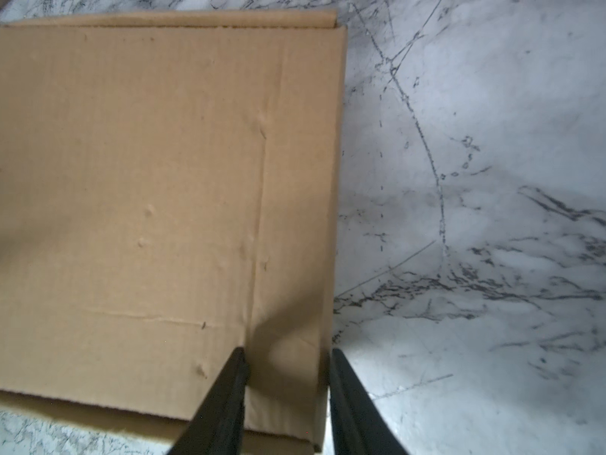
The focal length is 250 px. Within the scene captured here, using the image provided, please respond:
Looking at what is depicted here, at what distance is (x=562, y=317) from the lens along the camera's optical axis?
10.2 cm

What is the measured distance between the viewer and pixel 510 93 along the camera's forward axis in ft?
0.366

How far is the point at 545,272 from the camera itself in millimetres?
105

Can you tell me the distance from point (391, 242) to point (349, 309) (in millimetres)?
38

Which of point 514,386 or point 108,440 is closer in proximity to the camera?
point 514,386

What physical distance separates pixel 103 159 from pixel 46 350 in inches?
3.08

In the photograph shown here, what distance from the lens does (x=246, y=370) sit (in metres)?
0.092

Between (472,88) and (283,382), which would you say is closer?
(283,382)

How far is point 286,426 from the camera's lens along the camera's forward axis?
0.091 meters

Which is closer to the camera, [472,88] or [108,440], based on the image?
[472,88]

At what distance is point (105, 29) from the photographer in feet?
0.372

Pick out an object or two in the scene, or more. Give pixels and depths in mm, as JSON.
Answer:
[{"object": "paper box", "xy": [125, 177], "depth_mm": 105}]

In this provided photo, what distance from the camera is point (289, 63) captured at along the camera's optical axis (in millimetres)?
104

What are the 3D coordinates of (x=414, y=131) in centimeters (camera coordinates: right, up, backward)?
(5.3, 4.3, -12.4)

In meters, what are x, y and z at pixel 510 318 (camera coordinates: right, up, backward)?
(0.084, -0.034, -0.108)

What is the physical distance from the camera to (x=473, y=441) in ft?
0.361

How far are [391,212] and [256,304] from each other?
76 mm

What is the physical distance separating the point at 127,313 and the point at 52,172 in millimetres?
70
